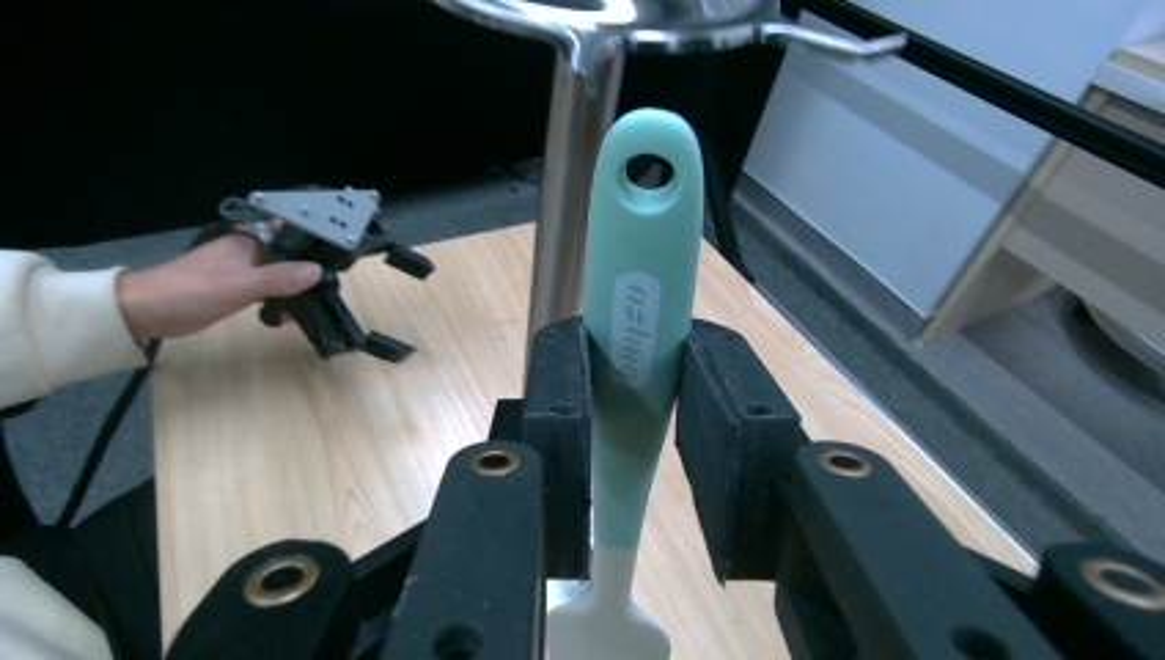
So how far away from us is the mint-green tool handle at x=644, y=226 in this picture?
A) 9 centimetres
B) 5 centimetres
A)
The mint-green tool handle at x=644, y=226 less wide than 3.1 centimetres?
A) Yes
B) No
A)
